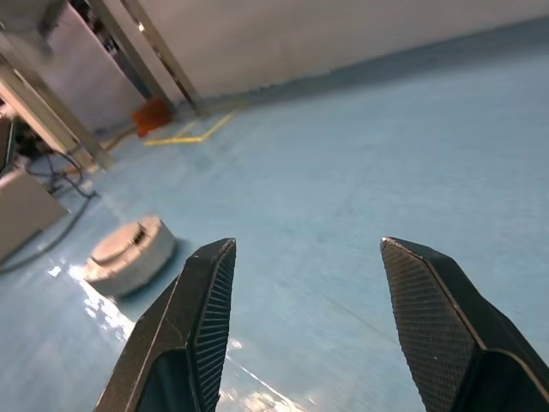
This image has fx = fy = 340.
For a two-finger grasp, how wide is the closed motor housing near (129, 255) (centimeters)? No need to be exact. Answer: 9
How far from the camera would you say the closed motor housing near (129, 255) is (centimeters)? No need to be exact. Answer: 32
